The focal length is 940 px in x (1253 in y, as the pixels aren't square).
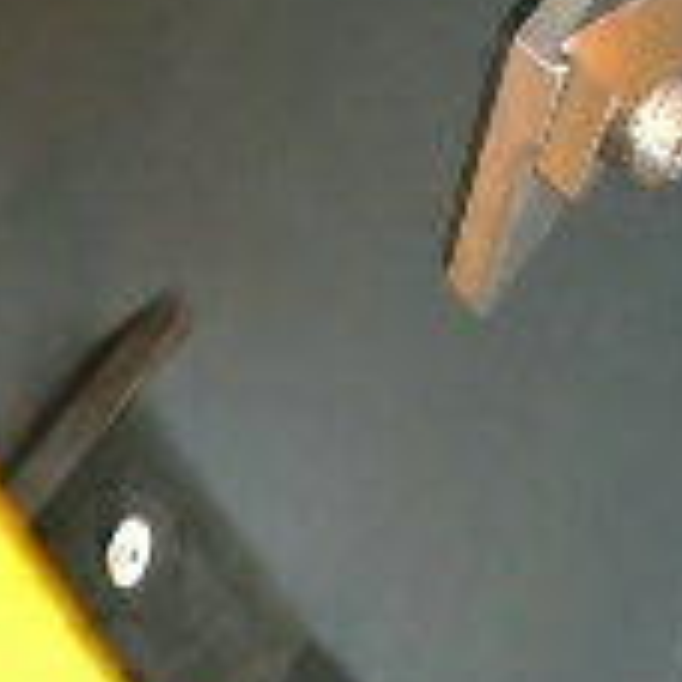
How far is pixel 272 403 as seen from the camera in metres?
0.25

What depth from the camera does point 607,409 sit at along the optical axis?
29.5 centimetres

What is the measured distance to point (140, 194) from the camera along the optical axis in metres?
0.24

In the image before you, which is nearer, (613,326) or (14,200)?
(14,200)

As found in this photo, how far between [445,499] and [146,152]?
0.358 ft

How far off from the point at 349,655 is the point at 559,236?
114 millimetres

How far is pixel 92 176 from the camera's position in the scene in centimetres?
23.3

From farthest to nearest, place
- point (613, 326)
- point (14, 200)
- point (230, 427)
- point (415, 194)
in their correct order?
point (613, 326)
point (415, 194)
point (230, 427)
point (14, 200)

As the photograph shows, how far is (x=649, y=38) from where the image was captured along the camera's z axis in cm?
10.5

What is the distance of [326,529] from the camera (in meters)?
0.25

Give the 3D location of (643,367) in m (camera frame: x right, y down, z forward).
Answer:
(0.092, 0.005, 0.302)

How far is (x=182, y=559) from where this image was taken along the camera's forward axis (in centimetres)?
22.9

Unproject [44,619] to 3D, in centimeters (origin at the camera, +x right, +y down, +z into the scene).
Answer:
(-5.0, 3.5, 15.6)

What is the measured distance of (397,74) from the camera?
27.4 centimetres

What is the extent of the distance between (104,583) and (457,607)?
0.326 ft

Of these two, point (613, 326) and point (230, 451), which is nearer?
point (230, 451)

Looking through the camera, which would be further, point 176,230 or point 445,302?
point 445,302

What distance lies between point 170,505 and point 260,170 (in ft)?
0.24

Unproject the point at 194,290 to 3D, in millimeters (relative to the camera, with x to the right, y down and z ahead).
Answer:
(-38, -10, 243)

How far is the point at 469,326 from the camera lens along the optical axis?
0.28m

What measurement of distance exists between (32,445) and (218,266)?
0.08 m

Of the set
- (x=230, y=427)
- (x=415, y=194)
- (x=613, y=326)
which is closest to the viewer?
(x=230, y=427)
